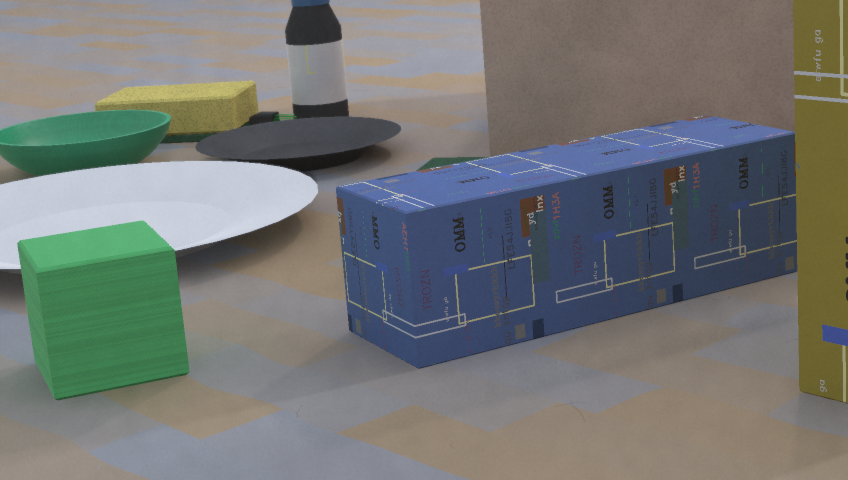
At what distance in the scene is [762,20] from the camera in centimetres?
86.3

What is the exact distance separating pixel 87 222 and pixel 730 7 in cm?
39.6

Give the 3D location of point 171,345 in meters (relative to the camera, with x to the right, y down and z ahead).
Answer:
(-0.106, 0.045, 0.657)

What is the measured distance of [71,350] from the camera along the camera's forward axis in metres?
0.642

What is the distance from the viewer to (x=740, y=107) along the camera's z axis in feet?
2.883

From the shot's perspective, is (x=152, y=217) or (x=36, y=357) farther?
(x=152, y=217)

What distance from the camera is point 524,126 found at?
0.909m

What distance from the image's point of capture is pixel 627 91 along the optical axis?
890 millimetres

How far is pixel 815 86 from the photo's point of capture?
1.816ft

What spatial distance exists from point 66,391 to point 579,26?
1.263ft

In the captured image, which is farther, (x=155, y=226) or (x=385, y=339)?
(x=155, y=226)

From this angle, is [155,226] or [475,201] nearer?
[475,201]

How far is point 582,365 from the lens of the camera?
63.8 centimetres

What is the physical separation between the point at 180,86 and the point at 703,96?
49.6 cm

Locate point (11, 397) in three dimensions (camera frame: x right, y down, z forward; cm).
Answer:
(-17.3, 6.6, 65.4)

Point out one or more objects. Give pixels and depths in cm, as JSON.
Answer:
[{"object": "cube", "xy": [103, 308], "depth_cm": 64.3}]

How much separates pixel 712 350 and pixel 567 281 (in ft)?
0.234

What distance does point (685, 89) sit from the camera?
0.883 metres
